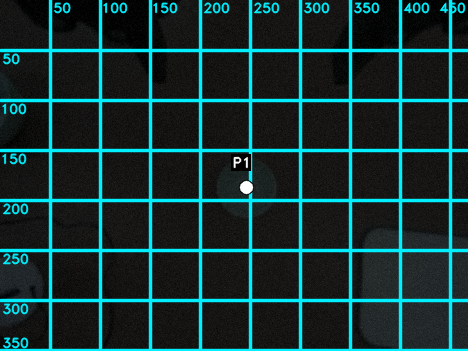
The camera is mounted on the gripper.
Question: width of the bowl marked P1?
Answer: 12.7 centimetres

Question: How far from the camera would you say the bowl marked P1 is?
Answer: 62.3 centimetres

